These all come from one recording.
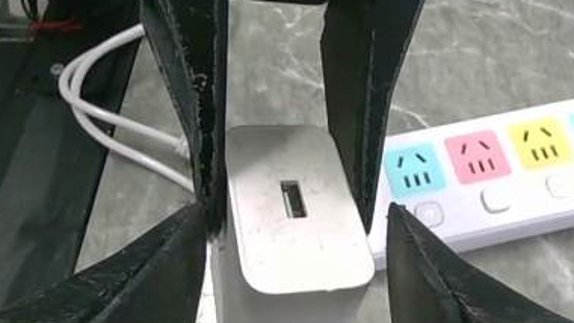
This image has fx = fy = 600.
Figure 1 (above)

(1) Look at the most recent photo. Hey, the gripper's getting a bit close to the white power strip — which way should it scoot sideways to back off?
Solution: left
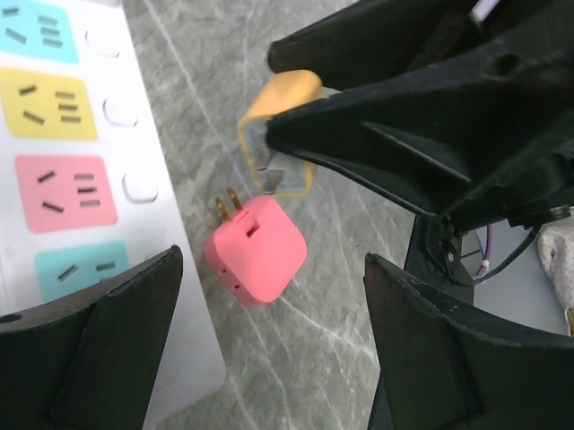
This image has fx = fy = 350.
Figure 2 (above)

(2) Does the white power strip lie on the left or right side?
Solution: left
